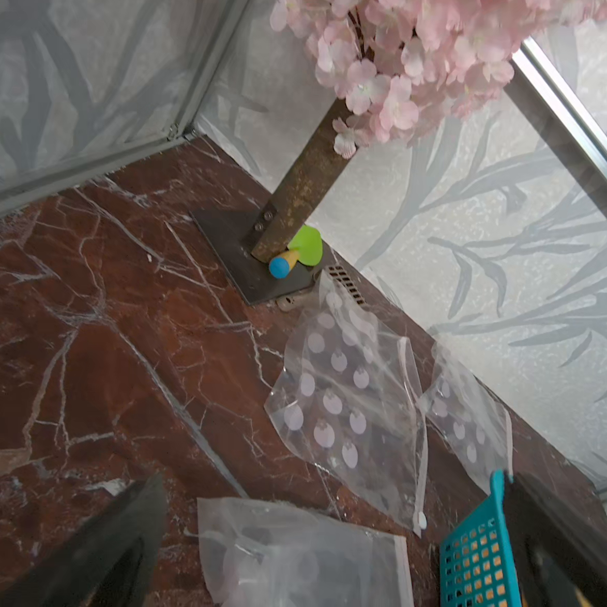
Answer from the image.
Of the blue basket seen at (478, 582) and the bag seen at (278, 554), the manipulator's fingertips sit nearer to the bag.
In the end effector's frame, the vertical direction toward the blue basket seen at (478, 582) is down.
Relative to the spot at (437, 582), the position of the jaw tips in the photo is higher.
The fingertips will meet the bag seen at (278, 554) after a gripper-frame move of 0.044 m left, 0.212 m down and 0.099 m forward.
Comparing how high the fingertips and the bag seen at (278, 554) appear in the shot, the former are higher.
